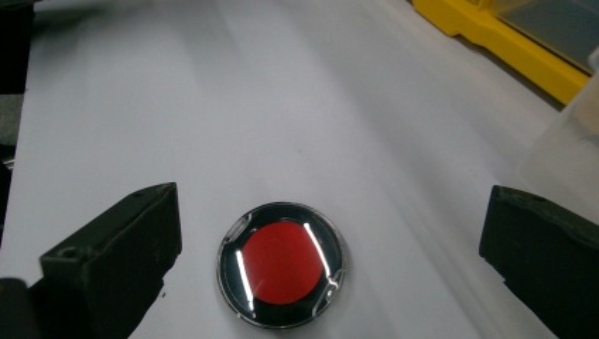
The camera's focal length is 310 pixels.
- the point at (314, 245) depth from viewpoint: 153 millimetres
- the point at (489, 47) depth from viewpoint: 227 millimetres
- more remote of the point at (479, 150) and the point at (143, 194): the point at (479, 150)
